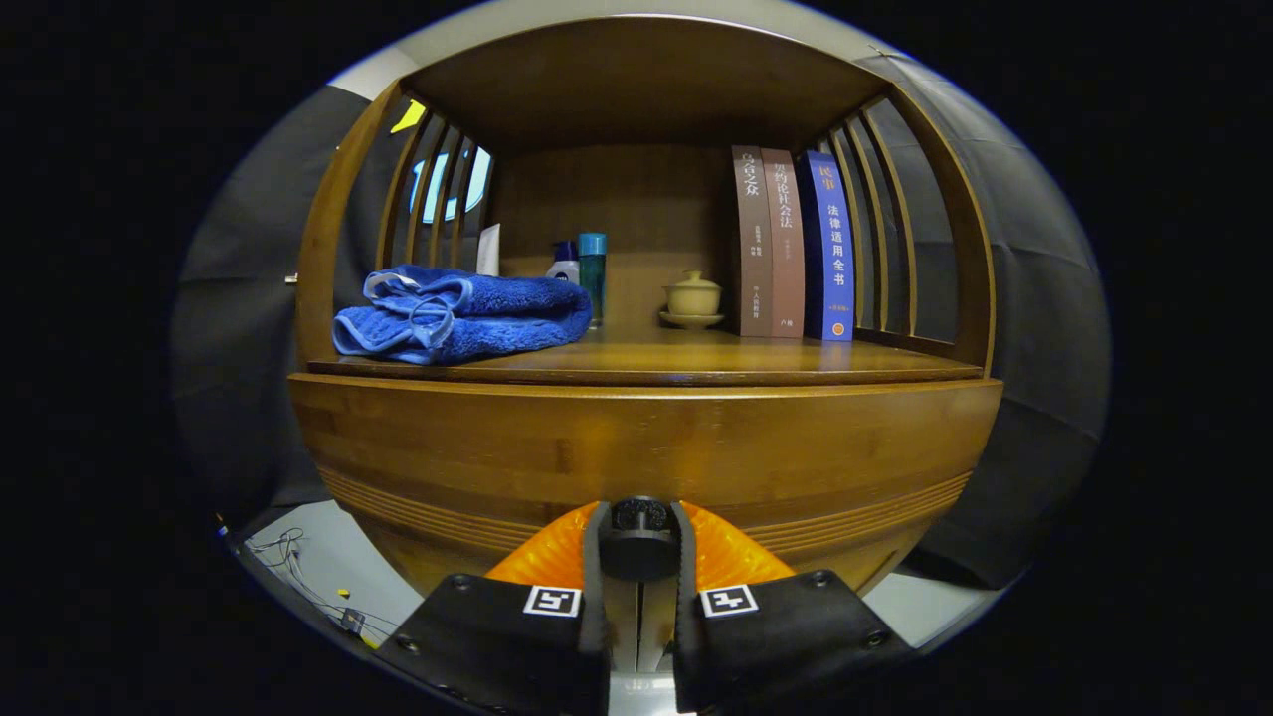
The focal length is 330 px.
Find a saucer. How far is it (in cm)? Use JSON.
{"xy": [691, 321], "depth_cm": 39.2}
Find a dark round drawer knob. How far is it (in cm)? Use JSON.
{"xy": [638, 537], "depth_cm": 10.5}
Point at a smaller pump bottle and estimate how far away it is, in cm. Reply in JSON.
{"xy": [564, 267], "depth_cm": 41.1}
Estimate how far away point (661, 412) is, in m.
0.131
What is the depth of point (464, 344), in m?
0.158
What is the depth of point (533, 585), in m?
0.064
